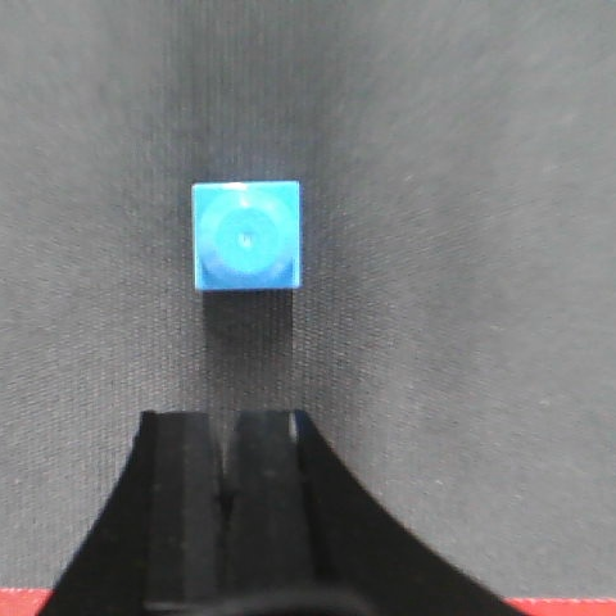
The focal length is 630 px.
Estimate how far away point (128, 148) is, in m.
0.214
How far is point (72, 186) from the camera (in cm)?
21.6
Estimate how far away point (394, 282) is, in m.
0.217
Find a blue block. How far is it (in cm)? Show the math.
Location: (247, 221)
Opposite edges: (194, 237), (299, 234)
Apparent span = √((299 - 194)² + (237 - 234)²) = 105 px
Actual span ≈ 3.2 cm
Depth = focal length · actual span / apparent span = 630 · 3.2 / 105 = 19.2 cm
